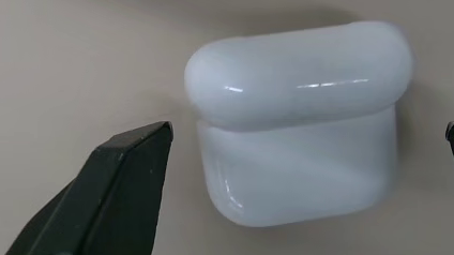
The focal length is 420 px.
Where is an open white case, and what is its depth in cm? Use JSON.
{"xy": [296, 129], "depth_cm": 10.0}
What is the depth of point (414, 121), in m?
0.12
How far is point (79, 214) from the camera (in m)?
0.06
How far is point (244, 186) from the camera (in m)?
0.10
